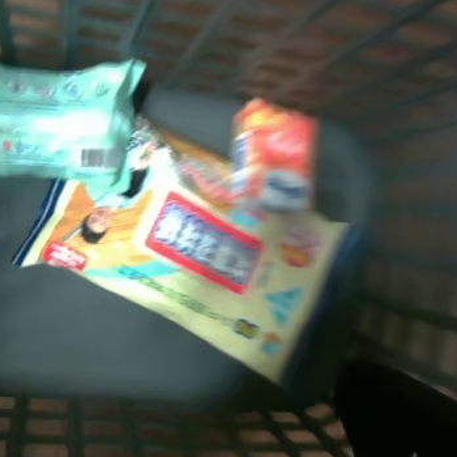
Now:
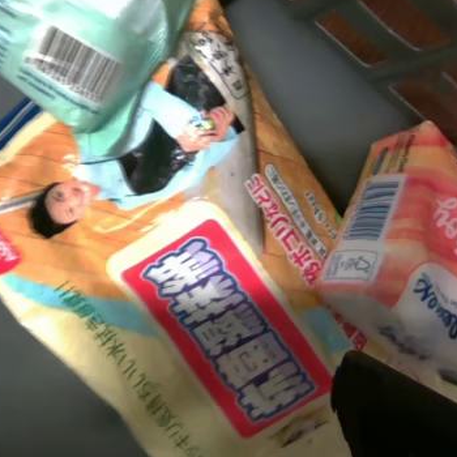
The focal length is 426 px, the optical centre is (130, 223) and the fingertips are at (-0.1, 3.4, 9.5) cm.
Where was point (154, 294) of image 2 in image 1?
[164, 246]
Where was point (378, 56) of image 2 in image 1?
[225, 76]
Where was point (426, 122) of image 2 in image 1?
[254, 98]
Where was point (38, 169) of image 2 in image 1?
[78, 213]
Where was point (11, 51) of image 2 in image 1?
[68, 166]
